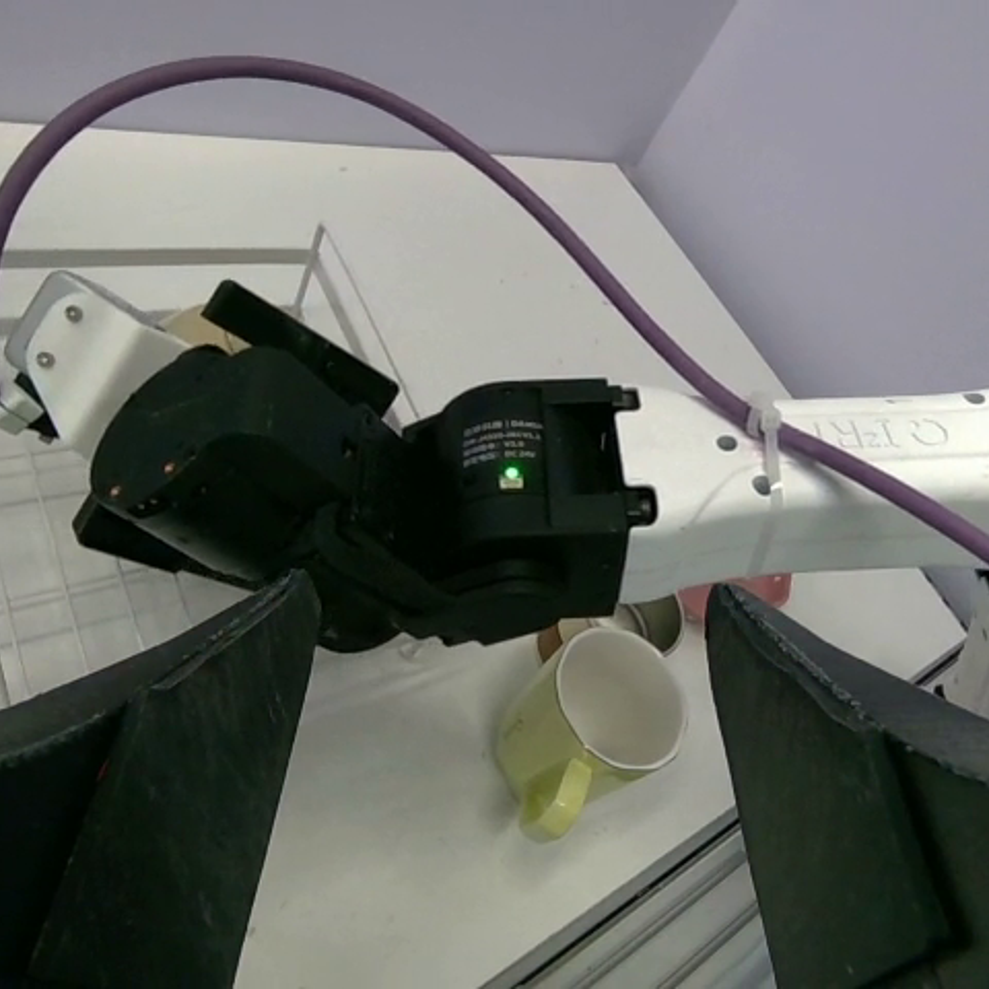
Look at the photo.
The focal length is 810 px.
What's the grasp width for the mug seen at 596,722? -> roughly 75 mm
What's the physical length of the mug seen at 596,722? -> roughly 115 mm
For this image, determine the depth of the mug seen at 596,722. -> roughly 480 mm
